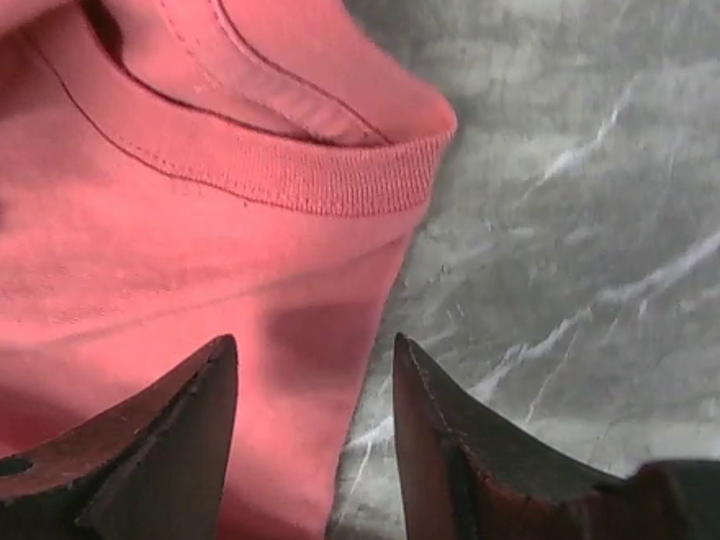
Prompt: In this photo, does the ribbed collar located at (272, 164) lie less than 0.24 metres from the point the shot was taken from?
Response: Yes

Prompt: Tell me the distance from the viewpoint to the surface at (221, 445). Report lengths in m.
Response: 0.130 metres

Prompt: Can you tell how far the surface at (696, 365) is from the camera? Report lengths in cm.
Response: 15.2 centimetres

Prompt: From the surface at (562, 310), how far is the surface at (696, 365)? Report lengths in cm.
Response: 3.4 centimetres

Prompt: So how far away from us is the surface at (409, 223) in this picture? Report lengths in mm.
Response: 144 millimetres

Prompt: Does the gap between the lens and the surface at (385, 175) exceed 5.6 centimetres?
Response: Yes

